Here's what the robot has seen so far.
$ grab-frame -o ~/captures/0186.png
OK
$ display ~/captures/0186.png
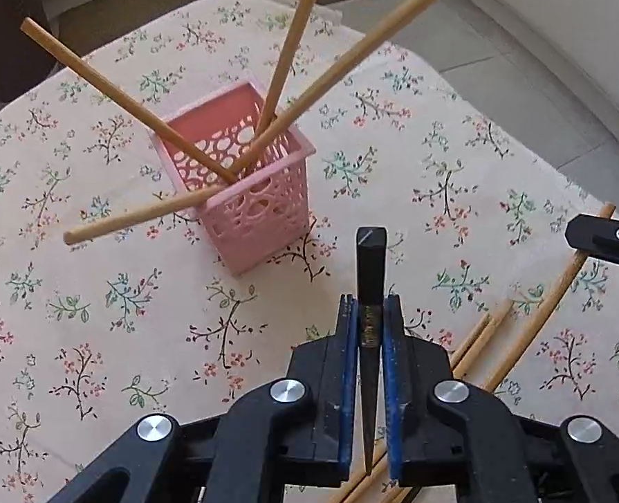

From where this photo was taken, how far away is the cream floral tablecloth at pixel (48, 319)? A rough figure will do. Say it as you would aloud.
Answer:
twenty-nine centimetres
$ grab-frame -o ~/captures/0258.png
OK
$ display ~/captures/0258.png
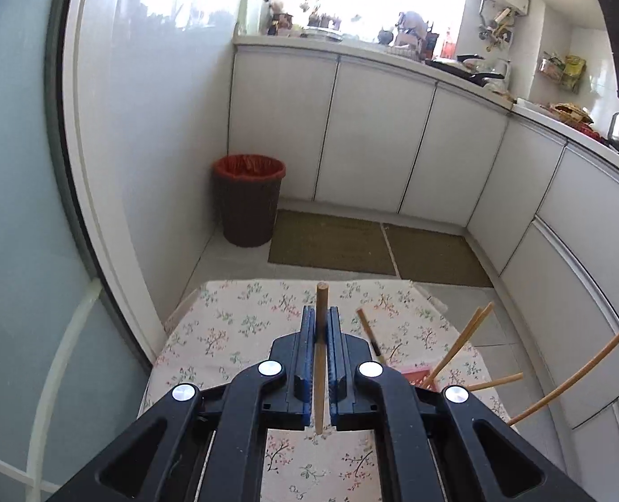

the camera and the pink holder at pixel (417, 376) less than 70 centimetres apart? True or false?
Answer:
true
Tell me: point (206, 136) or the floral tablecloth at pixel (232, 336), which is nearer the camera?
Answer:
the floral tablecloth at pixel (232, 336)
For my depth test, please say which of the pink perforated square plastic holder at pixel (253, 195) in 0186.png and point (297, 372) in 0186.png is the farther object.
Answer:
the pink perforated square plastic holder at pixel (253, 195) in 0186.png
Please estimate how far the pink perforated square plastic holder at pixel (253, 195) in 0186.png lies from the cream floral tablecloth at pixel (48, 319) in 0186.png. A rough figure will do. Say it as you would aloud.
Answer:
twenty-one centimetres
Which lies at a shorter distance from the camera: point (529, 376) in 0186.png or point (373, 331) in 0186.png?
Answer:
point (373, 331) in 0186.png
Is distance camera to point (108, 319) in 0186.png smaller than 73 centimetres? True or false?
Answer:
true
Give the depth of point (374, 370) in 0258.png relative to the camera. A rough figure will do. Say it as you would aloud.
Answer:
eight centimetres
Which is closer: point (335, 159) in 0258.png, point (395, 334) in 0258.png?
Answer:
point (395, 334) in 0258.png
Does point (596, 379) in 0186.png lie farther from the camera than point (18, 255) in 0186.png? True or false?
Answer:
false
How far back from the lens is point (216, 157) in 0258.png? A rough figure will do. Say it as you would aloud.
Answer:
ninety-six centimetres
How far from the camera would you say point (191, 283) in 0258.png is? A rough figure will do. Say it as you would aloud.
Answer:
eighty-eight centimetres
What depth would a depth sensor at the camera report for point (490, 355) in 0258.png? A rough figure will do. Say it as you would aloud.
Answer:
seventy-six centimetres
